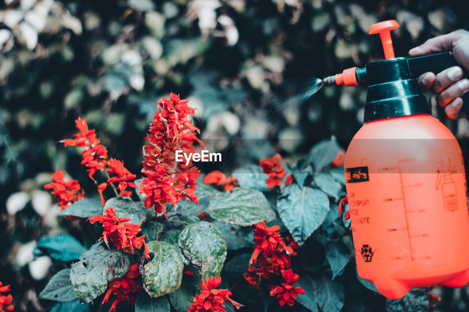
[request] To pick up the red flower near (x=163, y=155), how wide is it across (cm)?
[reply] about 6.9 cm
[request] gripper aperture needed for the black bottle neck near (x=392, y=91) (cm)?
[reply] about 7.1 cm
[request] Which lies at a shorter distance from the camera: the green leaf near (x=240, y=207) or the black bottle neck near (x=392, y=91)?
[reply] the black bottle neck
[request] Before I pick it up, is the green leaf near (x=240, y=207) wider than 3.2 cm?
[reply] yes
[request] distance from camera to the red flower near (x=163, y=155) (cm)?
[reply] about 56.6 cm
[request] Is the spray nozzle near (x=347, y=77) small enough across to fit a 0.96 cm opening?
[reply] no
